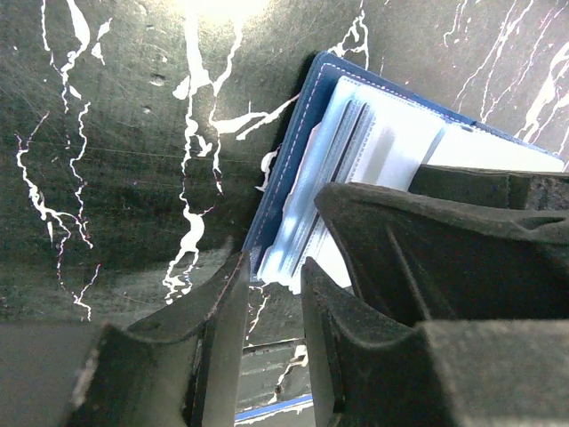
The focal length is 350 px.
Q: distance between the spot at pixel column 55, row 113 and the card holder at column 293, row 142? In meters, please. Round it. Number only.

0.08

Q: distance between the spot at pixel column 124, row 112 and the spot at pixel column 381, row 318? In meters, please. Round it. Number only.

0.10

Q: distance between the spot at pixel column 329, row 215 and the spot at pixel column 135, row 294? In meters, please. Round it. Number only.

0.09

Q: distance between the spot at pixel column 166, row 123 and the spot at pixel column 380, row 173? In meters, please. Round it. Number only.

0.09

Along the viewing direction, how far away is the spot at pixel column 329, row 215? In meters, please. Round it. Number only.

0.14

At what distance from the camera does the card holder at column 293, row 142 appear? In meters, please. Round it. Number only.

0.14

